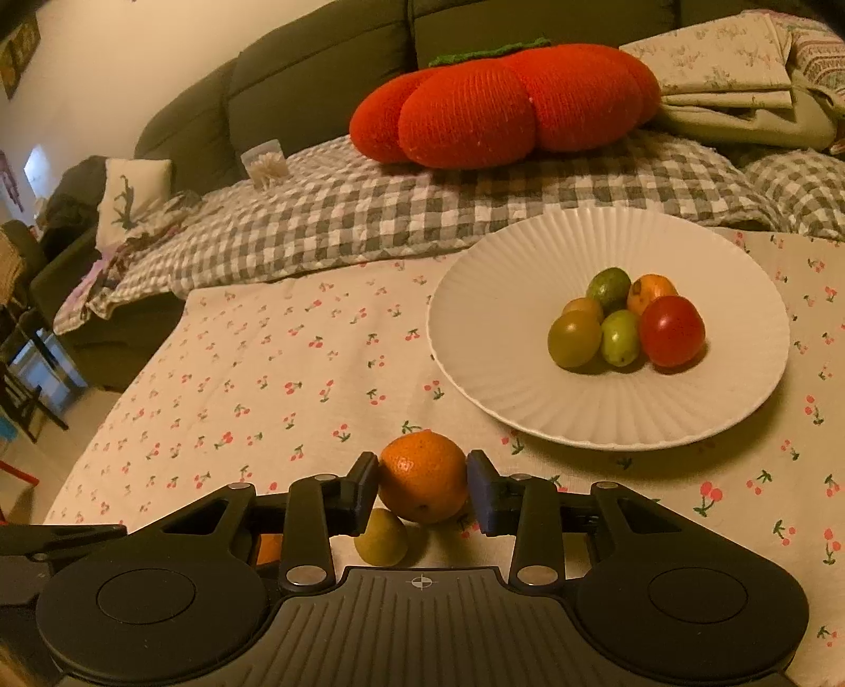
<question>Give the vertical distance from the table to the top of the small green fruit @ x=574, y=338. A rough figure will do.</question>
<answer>3 centimeters.</answer>
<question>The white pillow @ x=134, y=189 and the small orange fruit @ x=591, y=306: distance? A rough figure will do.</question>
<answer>134 centimeters.</answer>
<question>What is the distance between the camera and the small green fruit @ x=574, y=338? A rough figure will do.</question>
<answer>19 centimeters.</answer>
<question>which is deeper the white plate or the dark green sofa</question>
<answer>The dark green sofa.</answer>
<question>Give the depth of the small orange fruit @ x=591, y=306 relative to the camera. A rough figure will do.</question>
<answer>21 centimeters.</answer>
